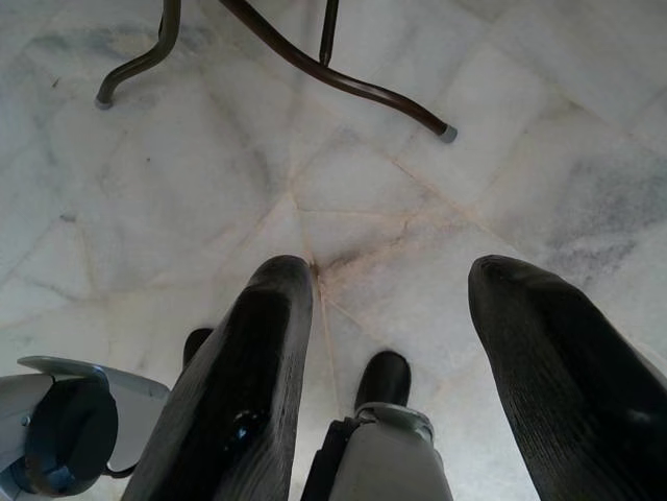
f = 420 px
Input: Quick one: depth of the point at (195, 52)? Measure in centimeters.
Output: 80.1 cm
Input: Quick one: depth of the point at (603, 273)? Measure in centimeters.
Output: 62.8 cm
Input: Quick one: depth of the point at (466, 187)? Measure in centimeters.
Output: 67.6 cm
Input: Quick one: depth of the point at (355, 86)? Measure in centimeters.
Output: 60.4 cm
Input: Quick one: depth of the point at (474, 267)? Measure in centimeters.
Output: 10.4 cm
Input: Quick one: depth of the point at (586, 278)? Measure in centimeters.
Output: 63.0 cm
